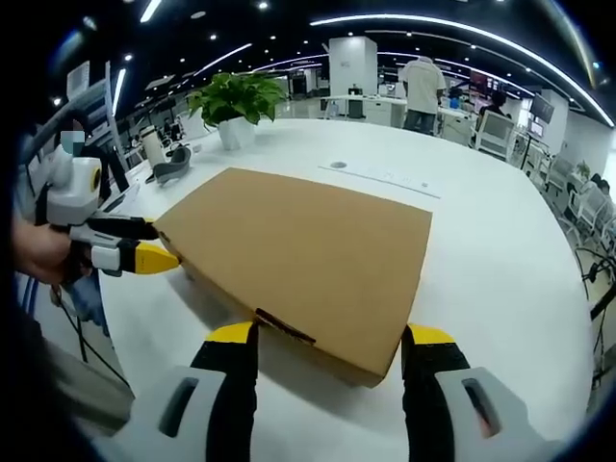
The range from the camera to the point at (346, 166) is 48 centimetres.
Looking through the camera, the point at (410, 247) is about 13 centimetres away.
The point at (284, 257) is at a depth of 13 centimetres.
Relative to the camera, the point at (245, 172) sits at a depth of 26 centimetres.
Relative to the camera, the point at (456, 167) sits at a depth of 49 centimetres.
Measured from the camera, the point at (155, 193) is 48 centimetres away.
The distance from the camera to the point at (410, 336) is 9 centimetres.
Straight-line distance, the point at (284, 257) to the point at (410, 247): 9 centimetres.
